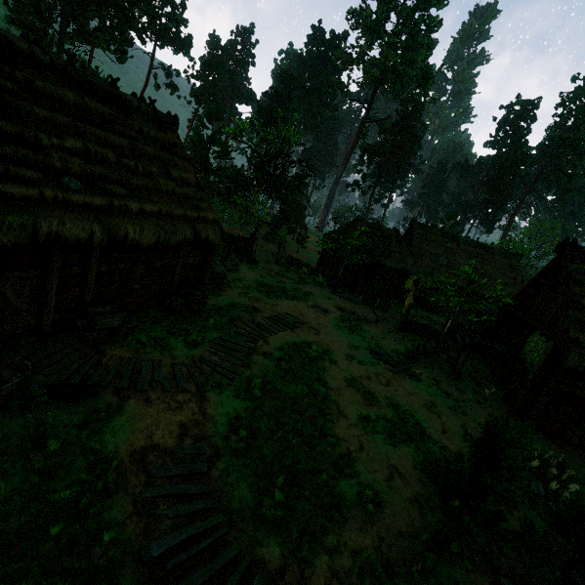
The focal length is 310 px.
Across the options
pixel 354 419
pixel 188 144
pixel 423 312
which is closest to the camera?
pixel 354 419

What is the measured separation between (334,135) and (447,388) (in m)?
66.2

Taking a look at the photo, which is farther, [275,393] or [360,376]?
[360,376]

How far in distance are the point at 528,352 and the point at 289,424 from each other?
1282cm

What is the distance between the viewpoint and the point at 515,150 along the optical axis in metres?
61.4

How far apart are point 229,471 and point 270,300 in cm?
1142

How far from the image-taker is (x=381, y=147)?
204 feet

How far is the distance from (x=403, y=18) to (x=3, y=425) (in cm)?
6936

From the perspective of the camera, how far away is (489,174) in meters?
63.6

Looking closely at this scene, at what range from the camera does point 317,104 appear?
64.9m

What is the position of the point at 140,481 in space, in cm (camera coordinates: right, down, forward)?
(-310, 384, 633)

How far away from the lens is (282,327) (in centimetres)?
1527

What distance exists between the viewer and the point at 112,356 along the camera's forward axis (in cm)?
915

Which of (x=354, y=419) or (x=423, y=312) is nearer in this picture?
(x=354, y=419)

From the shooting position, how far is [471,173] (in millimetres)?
63739

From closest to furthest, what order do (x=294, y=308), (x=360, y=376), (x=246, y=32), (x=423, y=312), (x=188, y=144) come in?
(x=360, y=376) → (x=294, y=308) → (x=423, y=312) → (x=188, y=144) → (x=246, y=32)

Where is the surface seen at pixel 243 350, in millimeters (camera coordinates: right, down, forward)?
(-1877, 2201, 11901)

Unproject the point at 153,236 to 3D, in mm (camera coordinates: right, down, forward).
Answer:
(-4924, -1962, 10906)

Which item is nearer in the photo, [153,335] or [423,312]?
[153,335]

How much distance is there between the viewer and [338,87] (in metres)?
64.1

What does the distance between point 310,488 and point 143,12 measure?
61.3 m

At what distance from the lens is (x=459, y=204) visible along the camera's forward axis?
212ft

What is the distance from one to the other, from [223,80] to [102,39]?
78.0 feet
